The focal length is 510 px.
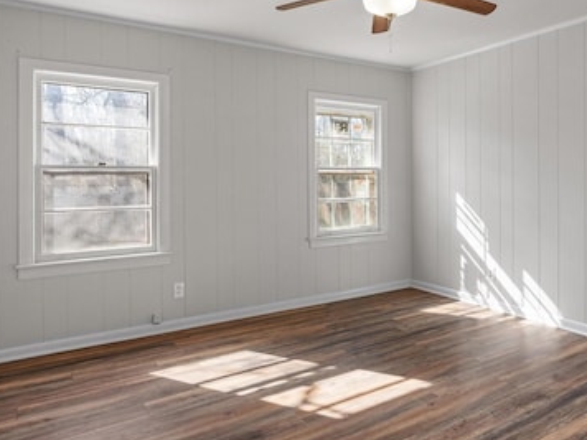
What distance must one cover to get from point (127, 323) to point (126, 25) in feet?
8.01

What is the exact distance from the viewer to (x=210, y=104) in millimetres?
4658

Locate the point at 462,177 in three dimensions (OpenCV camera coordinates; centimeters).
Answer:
(177, -45, 505)

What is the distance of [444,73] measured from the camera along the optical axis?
5201 mm

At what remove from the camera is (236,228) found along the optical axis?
15.9ft

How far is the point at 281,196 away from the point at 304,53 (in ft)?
4.81

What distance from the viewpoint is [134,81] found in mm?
4377

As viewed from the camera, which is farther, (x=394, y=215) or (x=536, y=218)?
(x=394, y=215)

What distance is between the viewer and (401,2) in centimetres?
256

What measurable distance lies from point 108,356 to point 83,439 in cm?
124

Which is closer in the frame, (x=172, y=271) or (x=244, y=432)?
(x=244, y=432)

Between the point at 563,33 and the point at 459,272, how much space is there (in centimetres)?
257

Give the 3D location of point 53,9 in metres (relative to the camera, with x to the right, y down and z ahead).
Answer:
(-1.77, -1.60, 4.03)

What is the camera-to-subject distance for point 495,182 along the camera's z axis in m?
4.64

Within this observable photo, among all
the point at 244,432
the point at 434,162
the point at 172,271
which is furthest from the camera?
the point at 434,162

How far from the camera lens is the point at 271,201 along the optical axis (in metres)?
5.01

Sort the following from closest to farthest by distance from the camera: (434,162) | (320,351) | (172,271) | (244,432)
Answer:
(244,432) → (320,351) → (172,271) → (434,162)

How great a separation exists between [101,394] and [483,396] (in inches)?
90.9

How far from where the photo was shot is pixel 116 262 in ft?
14.4

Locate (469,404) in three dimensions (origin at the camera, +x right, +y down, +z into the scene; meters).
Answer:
(1.01, 1.06, 2.86)

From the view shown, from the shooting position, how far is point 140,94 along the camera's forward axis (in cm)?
449

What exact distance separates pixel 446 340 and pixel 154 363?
217cm
